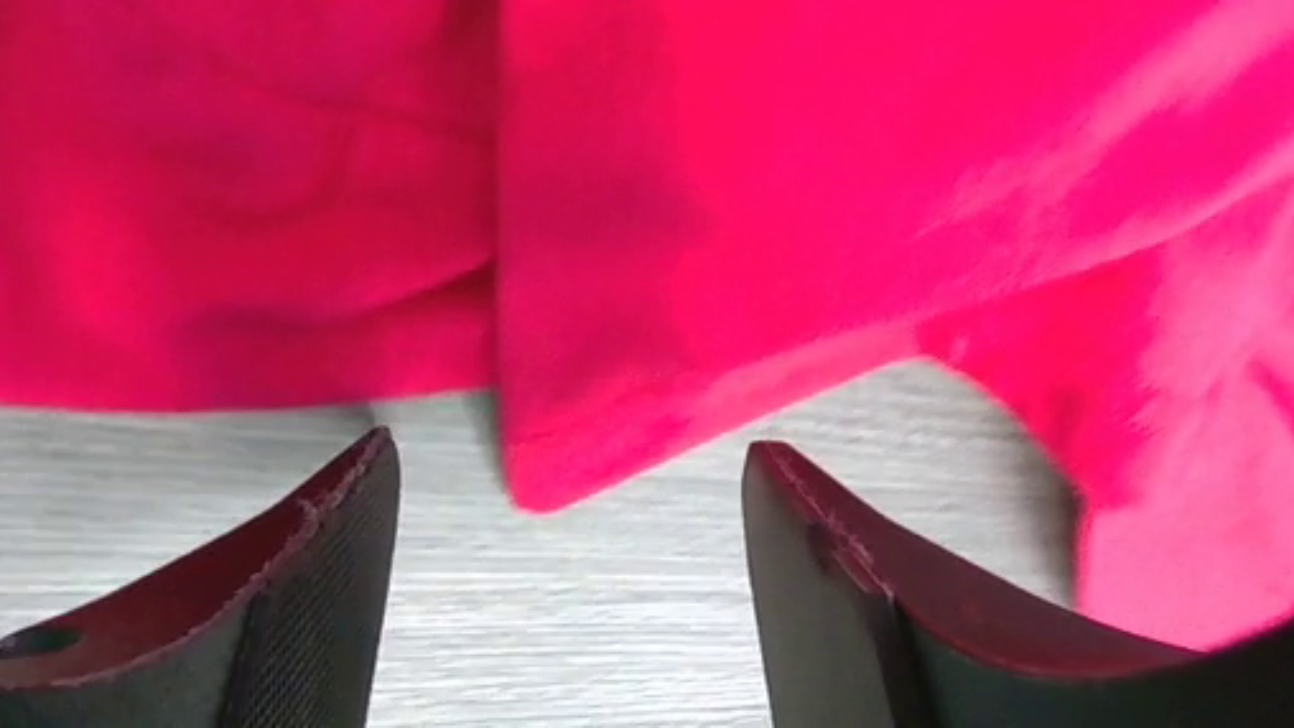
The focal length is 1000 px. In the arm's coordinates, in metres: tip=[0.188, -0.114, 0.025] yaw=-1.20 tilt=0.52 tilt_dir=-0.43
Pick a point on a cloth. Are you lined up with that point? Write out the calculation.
Cloth: pixel (645, 77)
Where the gripper would land: (570, 446)
Gap right in the picture ~ 0.009 m
Gap up in the picture ~ 0.057 m
Picture right, in the arm's axes = (cos(yaw), sin(yaw)) = (cos(-1.20), sin(-1.20)) = (0.362, -0.932)
Picture up, in the arm's axes = (-sin(yaw), cos(yaw)) = (0.932, 0.362)
Move = gap right * picture right + gap up * picture up = 0.009 * (0.362, -0.932) + 0.057 * (0.932, 0.362) = (0.056, 0.012) m
New position = tip + move = (0.188, -0.114) + (0.056, 0.012) = (0.244, -0.102) m
Length of the move = sqrt(0.056**2 + 0.012**2) = 0.057 m
Lined up (within 0.02 m)? 0.057 >= 0.02, so no
